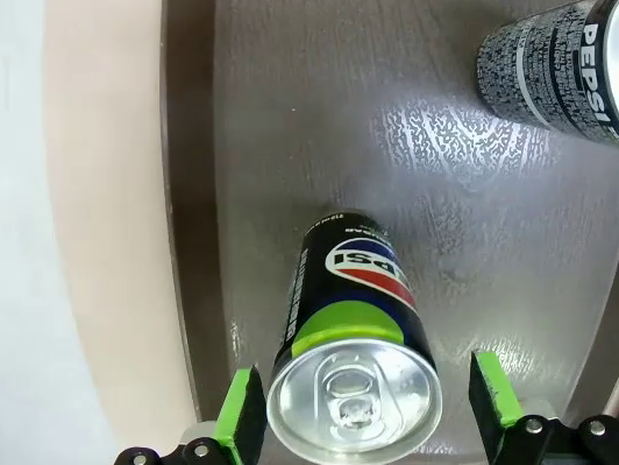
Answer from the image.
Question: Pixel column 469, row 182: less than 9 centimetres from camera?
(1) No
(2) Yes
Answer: 1

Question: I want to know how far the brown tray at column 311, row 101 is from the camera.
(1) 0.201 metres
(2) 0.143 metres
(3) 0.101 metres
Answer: 1

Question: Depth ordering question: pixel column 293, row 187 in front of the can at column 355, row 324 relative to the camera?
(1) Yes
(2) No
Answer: 2

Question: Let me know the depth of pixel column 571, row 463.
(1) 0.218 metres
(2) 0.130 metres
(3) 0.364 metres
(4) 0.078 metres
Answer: 4

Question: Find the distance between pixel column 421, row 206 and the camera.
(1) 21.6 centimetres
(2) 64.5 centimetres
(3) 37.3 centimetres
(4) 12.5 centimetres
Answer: 1

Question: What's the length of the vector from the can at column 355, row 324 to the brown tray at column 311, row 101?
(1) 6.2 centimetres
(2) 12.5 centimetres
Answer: 2

